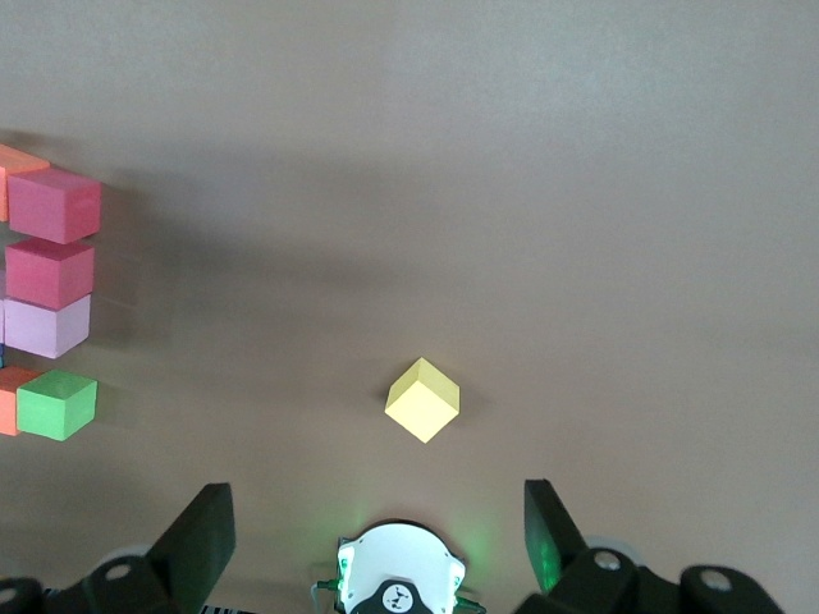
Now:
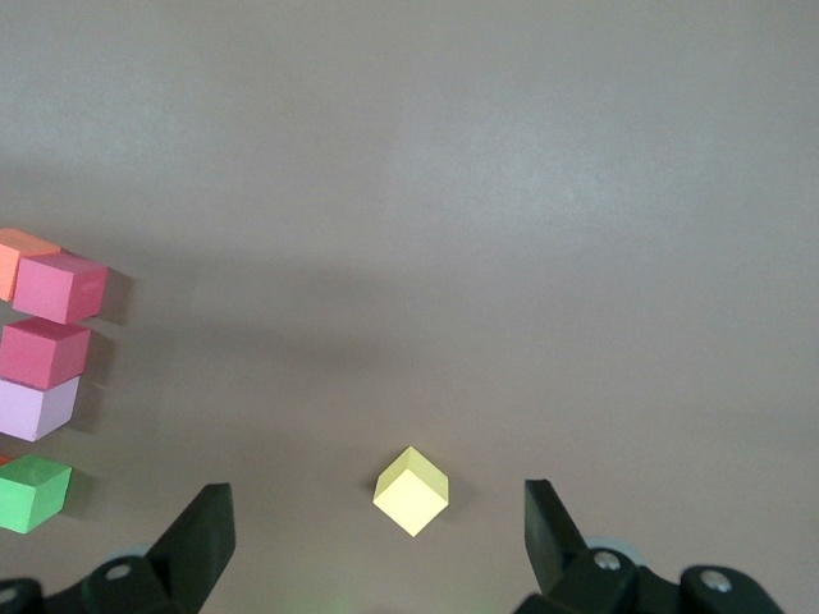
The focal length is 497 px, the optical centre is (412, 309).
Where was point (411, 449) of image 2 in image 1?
[422, 360]
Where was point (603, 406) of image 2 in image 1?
[619, 316]
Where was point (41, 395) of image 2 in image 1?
[54, 315]
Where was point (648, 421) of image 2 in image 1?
[665, 331]
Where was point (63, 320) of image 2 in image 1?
[62, 240]
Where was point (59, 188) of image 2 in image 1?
[37, 96]
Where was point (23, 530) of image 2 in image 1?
[61, 437]
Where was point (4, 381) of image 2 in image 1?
[16, 302]
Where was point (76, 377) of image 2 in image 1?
[86, 296]
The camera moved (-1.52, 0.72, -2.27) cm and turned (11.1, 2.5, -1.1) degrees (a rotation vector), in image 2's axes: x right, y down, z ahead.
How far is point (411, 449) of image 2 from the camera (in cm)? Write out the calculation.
Match in image 1: (422, 360)
Lens distortion: small
Without the rotation = (422, 360) rotated by (-11.1, -2.5, 1.1) degrees = (398, 461)
Parallax in x = 398 − 411 = -13 px
Pixels from centre = 398 − 412 = -14 px
Depth = (focal length × move right − pixels from centre × move ahead) ÷ parallax = (497 × (-1.52) − (-14) × (-2.27)) ÷ (-13) = (-755.44 − 31.78) ÷ (-13) = -787.22 ÷ (-13) = 60.6 cm
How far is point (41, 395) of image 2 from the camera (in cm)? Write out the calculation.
Match in image 1: (54, 315)
Lens distortion: small
Without the rotation = (54, 315) rotated by (-11.1, -2.5, 1.1) degrees = (11, 407)
Parallax in x = 11 − 41 = -30 px
Pixels from centre = 11 − 412 = -401 px
Depth = (focal length × move right − pixels from centre × move ahead) ÷ parallax = (497 × (-1.52) − (-401) × (-2.27)) ÷ (-30) = (-755.44 − 910.27) ÷ (-30) = -1665.71 ÷ (-30) = 55.5 cm
